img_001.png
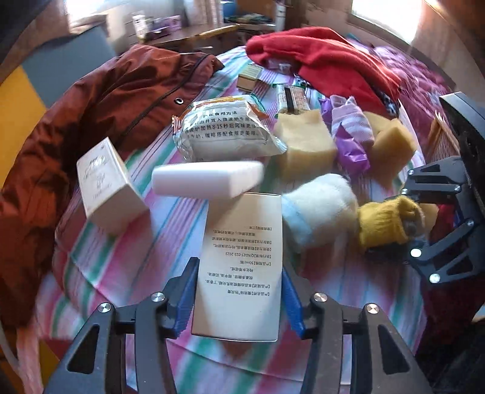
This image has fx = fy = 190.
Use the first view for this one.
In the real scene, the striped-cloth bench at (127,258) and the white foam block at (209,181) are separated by 12.4 cm, point to point.
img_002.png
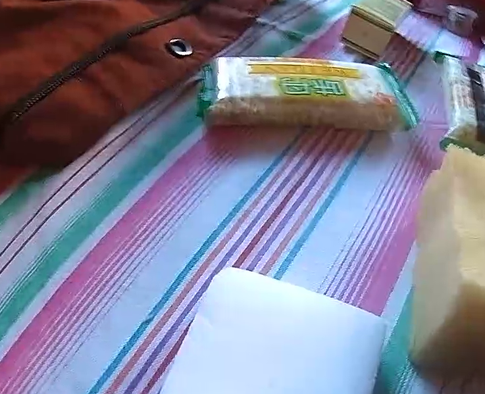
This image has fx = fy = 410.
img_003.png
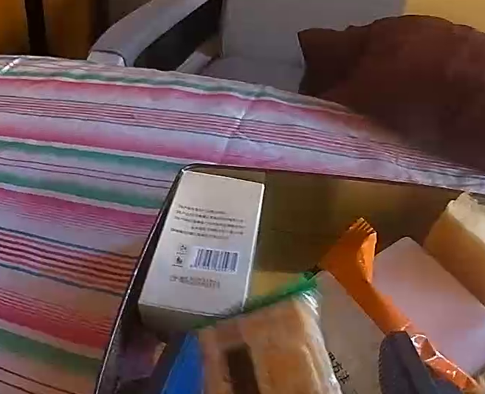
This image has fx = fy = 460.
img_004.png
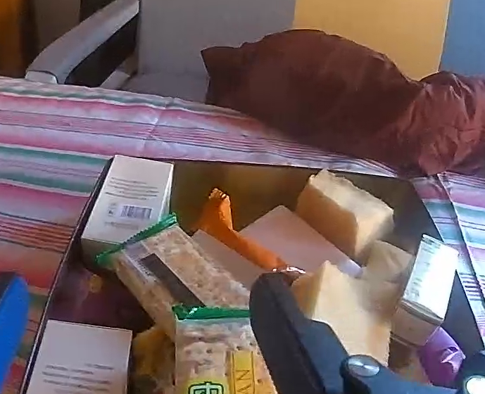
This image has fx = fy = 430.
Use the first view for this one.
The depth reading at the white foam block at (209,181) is 10.7 cm.
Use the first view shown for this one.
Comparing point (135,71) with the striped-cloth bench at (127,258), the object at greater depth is point (135,71).
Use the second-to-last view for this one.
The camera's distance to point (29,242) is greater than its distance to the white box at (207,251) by 7.2 cm.
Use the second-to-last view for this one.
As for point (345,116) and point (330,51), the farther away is point (330,51).
